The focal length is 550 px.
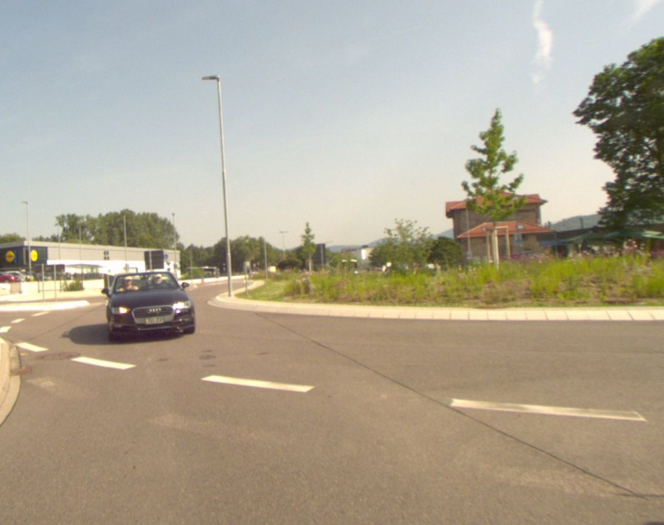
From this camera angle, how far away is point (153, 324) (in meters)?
9.99

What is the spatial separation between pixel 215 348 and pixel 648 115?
42.1 metres

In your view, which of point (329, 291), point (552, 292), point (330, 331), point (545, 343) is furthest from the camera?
point (329, 291)

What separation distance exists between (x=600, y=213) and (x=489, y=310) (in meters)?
32.2

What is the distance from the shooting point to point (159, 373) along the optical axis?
8.01 meters

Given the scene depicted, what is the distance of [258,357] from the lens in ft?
30.2

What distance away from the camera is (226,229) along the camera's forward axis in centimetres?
1946

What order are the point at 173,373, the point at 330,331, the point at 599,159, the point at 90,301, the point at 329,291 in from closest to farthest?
the point at 173,373 → the point at 330,331 → the point at 329,291 → the point at 90,301 → the point at 599,159

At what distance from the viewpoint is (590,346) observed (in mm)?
9982

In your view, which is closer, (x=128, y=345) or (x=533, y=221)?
(x=128, y=345)

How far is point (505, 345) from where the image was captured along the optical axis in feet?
32.8

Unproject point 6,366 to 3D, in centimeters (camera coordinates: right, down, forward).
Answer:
(-539, 174, 815)

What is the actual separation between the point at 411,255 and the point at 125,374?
761 inches

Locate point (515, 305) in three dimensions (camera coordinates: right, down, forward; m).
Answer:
(4.27, 1.08, 15.48)

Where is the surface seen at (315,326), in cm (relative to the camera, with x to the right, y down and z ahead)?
(-53, 140, 1231)

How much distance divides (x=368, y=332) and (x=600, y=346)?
147 inches

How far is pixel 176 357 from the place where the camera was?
925 cm

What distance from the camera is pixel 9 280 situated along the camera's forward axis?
47.1 metres

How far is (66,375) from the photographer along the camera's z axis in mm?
7898

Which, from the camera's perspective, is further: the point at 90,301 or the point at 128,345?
the point at 90,301

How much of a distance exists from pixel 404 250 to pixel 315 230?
41626 millimetres

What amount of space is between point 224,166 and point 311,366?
1271 centimetres

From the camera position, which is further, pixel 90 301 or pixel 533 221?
pixel 533 221
